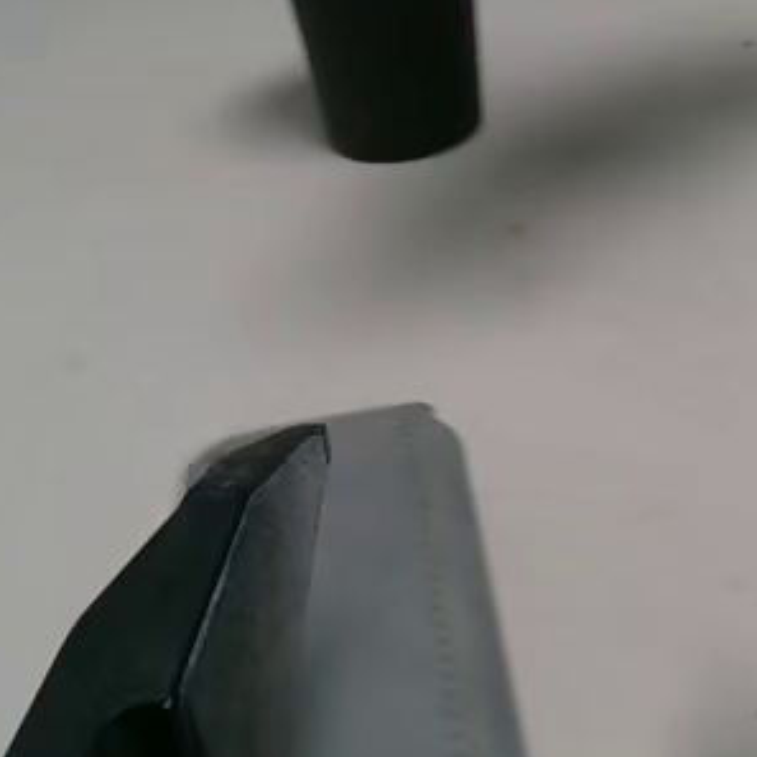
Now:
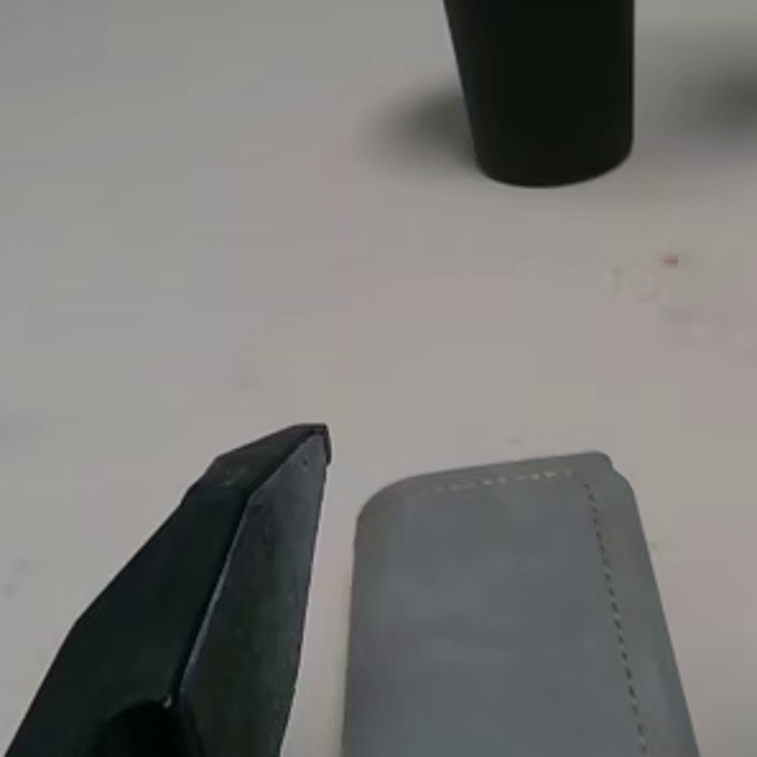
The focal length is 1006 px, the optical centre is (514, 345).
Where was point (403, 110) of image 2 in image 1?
[253, 96]
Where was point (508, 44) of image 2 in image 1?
[347, 19]
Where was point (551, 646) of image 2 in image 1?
[373, 600]
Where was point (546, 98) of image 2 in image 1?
[391, 73]
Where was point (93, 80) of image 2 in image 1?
out of view
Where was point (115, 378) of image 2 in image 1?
out of view
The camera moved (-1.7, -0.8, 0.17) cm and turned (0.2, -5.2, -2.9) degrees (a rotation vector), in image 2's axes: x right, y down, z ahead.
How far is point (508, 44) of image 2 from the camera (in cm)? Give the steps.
Same point in image 1: (347, 19)
Lens distortion: small
Corrected for the turn = (347, 19) rotated by (-0.2, 5.2, 2.9) degrees = (456, 20)
Parallax in x = 456 - 508 = -52 px
Pixels from centre = 456 - 514 = -58 px
Depth = (focal length * move right - pixels from centre * move ahead) / parallax = (1006 * (-1.7) - (-58) * 0.17) / (-52) = (-1710.2 - (-9.86)) / (-52) = -1700.34 / (-52) = 32.7 cm
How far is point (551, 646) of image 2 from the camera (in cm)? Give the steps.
Same point in image 1: (373, 600)
Lens distortion: small
Corrected for the turn = (373, 600) rotated by (-0.2, 5.2, 2.9) degrees = (452, 596)
Parallax in x = 452 - 551 = -99 px
Pixels from centre = 452 - 514 = -62 px
Depth = (focal length * move right - pixels from centre * move ahead) / parallax = (1006 * (-1.7) - (-62) * 0.17) / (-99) = (-1710.2 - (-10.54)) / (-99) = -1699.66 / (-99) = 17.2 cm
